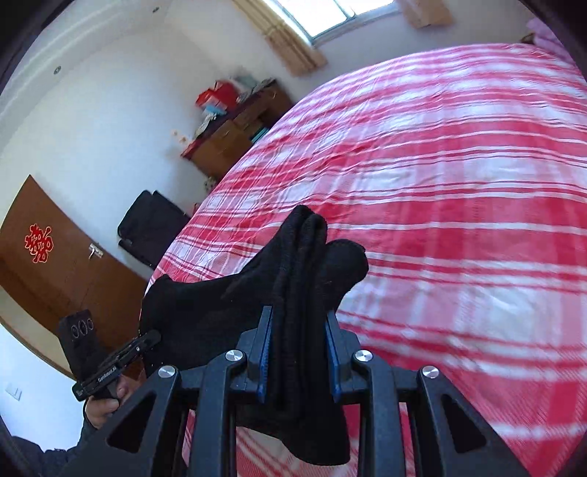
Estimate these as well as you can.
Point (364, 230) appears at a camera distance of 24.7 centimetres.
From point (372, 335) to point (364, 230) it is 12.0 centimetres.
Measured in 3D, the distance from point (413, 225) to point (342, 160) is 21.0 centimetres.
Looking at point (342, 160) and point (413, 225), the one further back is point (342, 160).
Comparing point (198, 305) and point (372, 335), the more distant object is point (198, 305).
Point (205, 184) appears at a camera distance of 214.7 centimetres.
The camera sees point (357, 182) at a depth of 30.5 centimetres.
